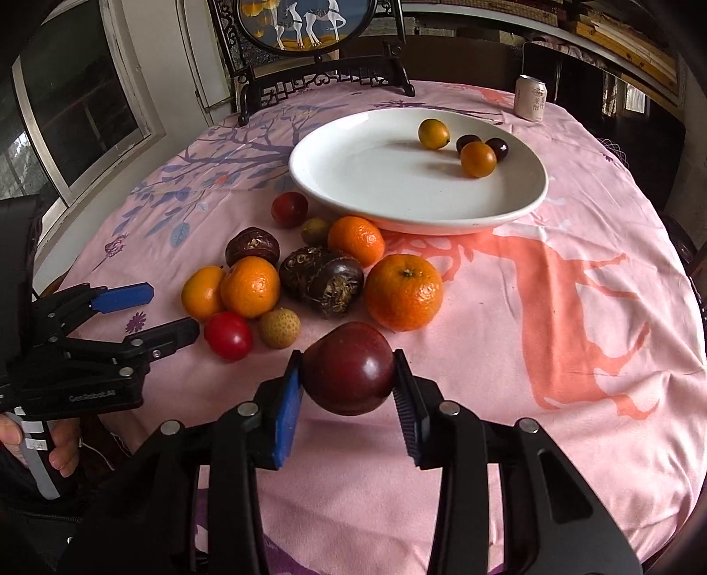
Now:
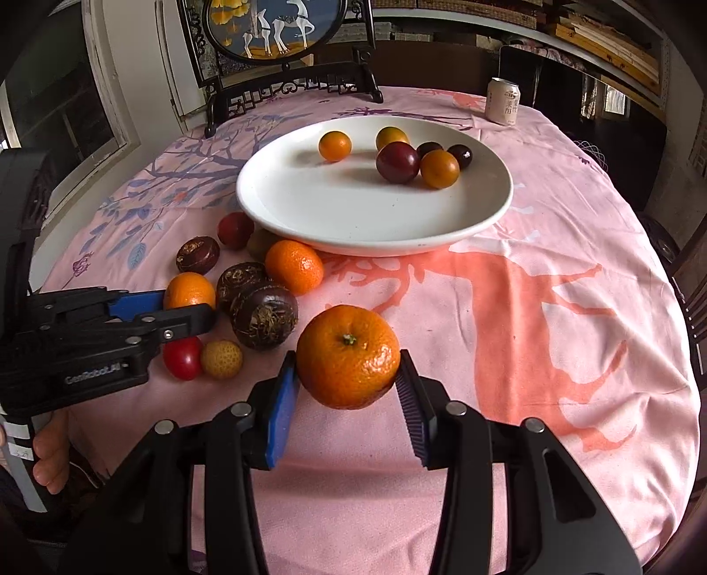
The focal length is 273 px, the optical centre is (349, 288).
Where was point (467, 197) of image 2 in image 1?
[507, 185]
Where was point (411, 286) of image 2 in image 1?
[462, 263]
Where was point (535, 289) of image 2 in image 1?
[569, 272]
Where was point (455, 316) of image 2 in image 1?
[503, 291]
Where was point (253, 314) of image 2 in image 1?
[329, 282]
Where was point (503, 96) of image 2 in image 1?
[531, 93]
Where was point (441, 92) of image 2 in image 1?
[469, 87]
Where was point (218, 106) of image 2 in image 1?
[251, 96]
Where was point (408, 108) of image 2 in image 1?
[440, 102]
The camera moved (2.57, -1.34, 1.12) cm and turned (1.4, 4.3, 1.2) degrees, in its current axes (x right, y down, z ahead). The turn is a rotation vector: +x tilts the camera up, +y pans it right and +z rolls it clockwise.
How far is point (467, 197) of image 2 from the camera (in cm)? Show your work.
Match in image 1: (507, 185)
Lens distortion: too large to triangulate
Estimated depth ≈ 22.0 cm
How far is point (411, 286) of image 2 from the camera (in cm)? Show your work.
Match in image 1: (462, 263)
Lens distortion: too large to triangulate
Estimated depth ≈ 17.7 cm
